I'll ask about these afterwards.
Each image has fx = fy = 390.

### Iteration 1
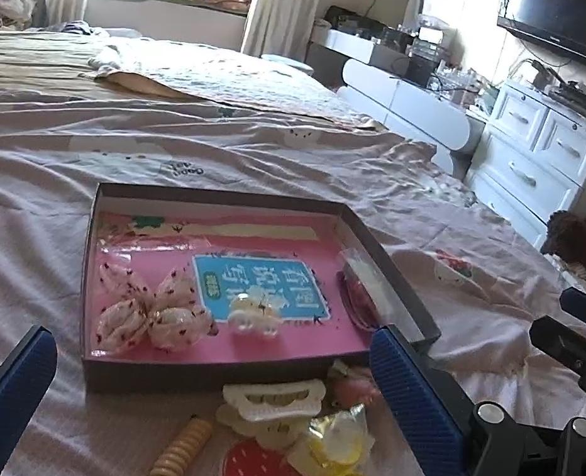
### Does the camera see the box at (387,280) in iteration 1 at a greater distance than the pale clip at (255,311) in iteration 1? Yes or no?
Yes

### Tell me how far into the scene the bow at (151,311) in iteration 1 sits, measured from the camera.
0.271 meters


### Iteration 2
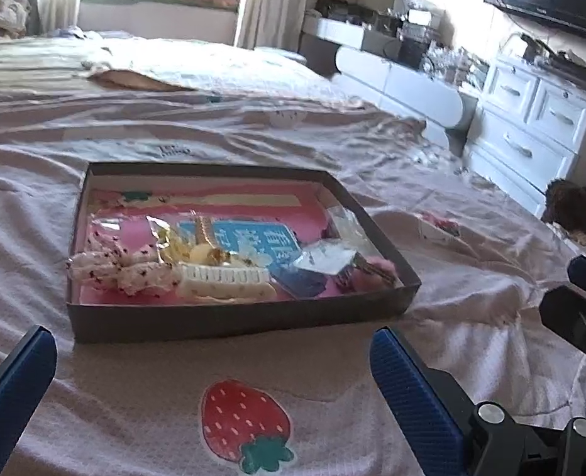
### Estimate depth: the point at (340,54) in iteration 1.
2.476 meters

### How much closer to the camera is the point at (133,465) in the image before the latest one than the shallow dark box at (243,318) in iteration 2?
0.088 meters

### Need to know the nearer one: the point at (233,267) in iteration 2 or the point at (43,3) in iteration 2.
The point at (233,267) in iteration 2

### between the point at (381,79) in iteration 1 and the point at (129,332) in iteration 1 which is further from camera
The point at (381,79) in iteration 1

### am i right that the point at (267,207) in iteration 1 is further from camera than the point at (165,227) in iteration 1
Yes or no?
Yes

